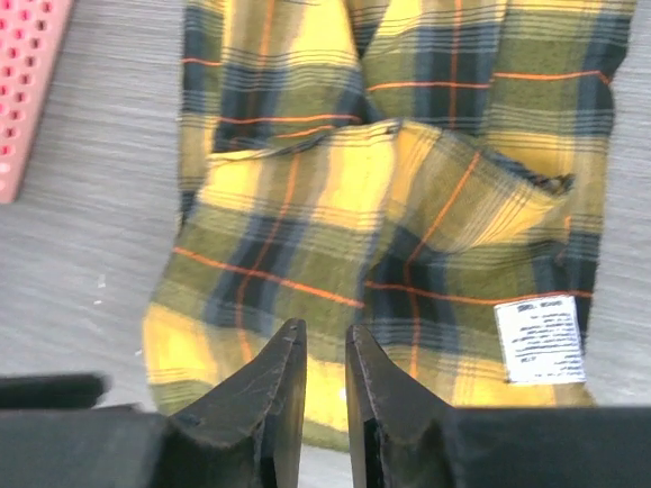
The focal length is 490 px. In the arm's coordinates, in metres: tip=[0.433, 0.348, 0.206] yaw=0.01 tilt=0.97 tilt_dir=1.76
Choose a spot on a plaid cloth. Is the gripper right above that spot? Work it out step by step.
Plaid cloth: pixel (397, 123)
Spot straight below the gripper: (383, 325)
Error right in the image: about 0.010 m
Error up in the image: about 0.107 m
Image right, in the arm's axes = (cos(yaw), sin(yaw)) = (cos(0.01), sin(0.01)) = (1.000, 0.010)
Image up, in the arm's axes = (-sin(yaw), cos(yaw)) = (-0.010, 1.000)
Move = error right * image right + error up * image up = 0.010 * (1.000, 0.010) + 0.107 * (-0.010, 1.000) = (0.009, 0.107) m
Target = tip + move = (0.433, 0.348) + (0.009, 0.107) = (0.442, 0.455) m
Length of the move = sqrt(0.009^2 + 0.107^2) = 0.107 m
Lined up (within 0.02 m)? 0.107 >= 0.02, so no
